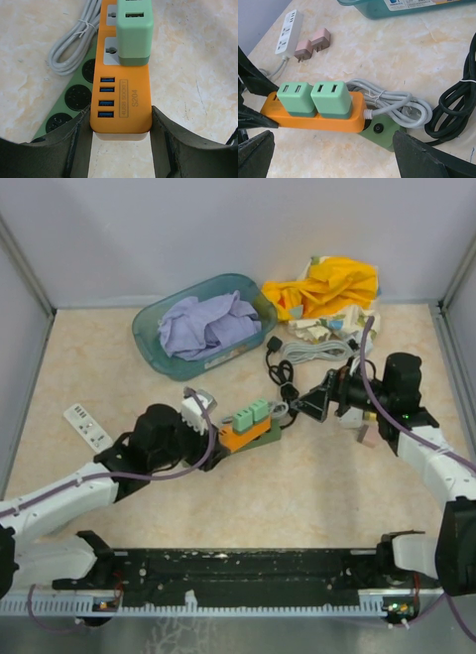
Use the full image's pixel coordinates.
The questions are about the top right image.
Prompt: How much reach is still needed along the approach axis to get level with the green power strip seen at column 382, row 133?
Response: approximately 8.7 centimetres

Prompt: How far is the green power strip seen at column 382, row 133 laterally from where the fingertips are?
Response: 6.8 centimetres to the right

